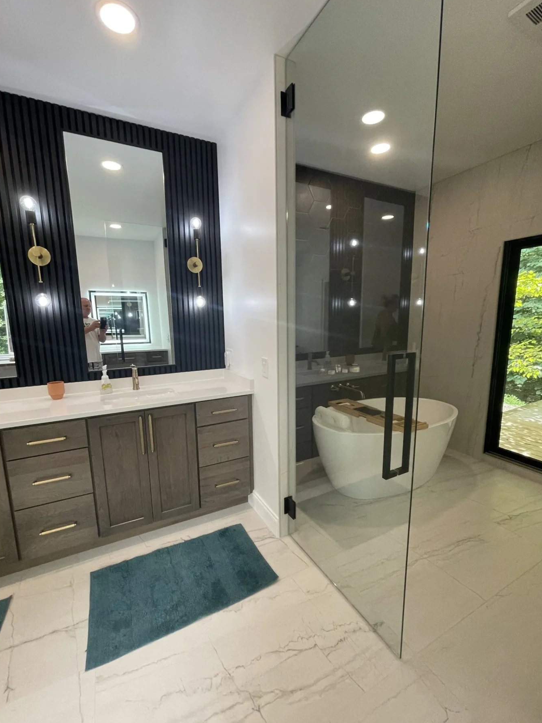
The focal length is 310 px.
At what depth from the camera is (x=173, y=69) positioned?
181 cm

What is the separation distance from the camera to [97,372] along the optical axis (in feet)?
7.52

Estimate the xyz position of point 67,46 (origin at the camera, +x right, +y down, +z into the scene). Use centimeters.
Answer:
(-105, -162, 163)

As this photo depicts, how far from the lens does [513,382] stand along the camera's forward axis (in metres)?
3.06

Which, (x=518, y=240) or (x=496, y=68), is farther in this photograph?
(x=518, y=240)

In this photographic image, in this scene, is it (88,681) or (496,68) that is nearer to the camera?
(88,681)

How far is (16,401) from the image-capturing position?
6.68ft

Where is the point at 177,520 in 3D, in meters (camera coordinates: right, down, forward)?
(-0.67, 1.14, 2.14)

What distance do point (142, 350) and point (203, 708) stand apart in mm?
2064

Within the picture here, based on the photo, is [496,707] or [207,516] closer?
[496,707]

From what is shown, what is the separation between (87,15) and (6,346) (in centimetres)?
184

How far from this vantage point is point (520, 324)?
2969 millimetres

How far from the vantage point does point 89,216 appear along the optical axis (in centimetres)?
221

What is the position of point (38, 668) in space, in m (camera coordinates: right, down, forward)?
(-1.03, 1.36, 1.30)

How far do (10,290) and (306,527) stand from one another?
253cm

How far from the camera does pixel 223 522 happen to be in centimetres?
226

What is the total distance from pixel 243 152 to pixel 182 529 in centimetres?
270

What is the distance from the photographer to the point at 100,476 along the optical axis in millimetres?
1870

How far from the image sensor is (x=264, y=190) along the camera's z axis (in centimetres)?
194

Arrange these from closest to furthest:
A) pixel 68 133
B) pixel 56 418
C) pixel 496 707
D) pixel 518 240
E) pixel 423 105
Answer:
pixel 496 707 → pixel 423 105 → pixel 56 418 → pixel 68 133 → pixel 518 240

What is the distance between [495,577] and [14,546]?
2.76 m

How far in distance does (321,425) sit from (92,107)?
2.68 metres

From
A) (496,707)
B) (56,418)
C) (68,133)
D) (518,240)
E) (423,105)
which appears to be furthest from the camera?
(518,240)
